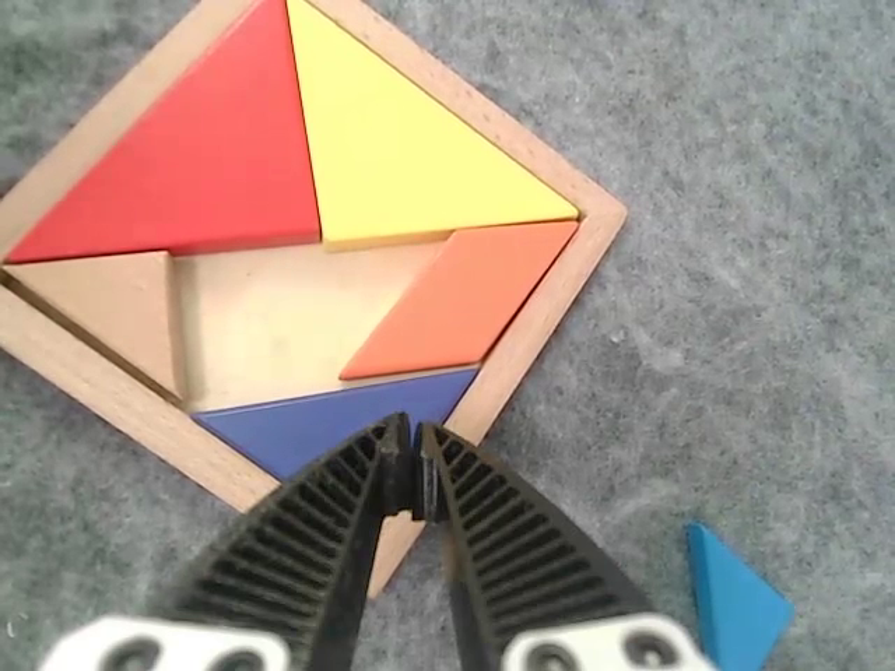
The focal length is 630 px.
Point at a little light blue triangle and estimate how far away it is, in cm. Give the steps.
Position in the image: (729, 601)
Endpoints: (698, 627), (751, 568)
Apparent size = sqrt((751 - 698)^2 + (627 - 568)^2) = 79 px
Real size: about 2.1 cm
Distance = focal length * real size / apparent size = 630 * 2.1 / 79 = 16.7 cm
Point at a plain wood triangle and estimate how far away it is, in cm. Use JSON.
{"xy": [120, 306], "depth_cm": 14.3}
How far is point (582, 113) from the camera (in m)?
0.190
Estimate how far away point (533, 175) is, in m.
0.172
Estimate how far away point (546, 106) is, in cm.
18.7
